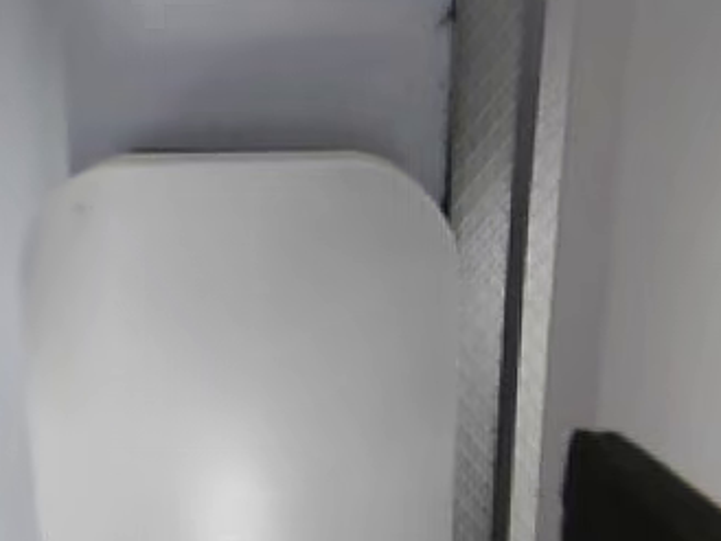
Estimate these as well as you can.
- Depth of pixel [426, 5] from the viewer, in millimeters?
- 162 millimeters
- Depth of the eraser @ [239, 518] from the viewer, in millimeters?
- 189 millimeters
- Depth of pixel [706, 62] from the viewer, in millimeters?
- 167 millimeters
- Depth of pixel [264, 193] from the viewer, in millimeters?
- 169 millimeters
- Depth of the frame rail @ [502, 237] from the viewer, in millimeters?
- 175 millimeters
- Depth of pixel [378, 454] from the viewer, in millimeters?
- 186 millimeters
